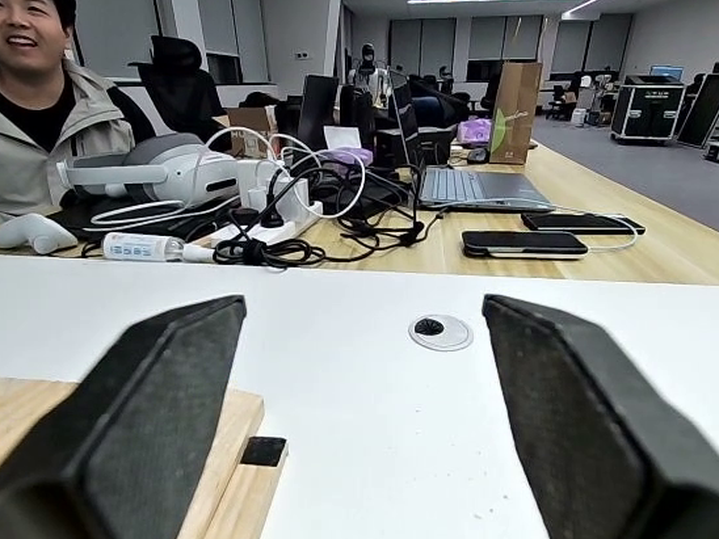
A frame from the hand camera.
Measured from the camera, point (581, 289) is 17.1 in away.
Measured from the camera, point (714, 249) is 21.6 in away.
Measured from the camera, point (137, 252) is 20.1 in away.
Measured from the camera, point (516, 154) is 46.4 in away.
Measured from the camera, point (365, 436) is 9.9 in away.
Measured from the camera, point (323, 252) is 21.1 in away.
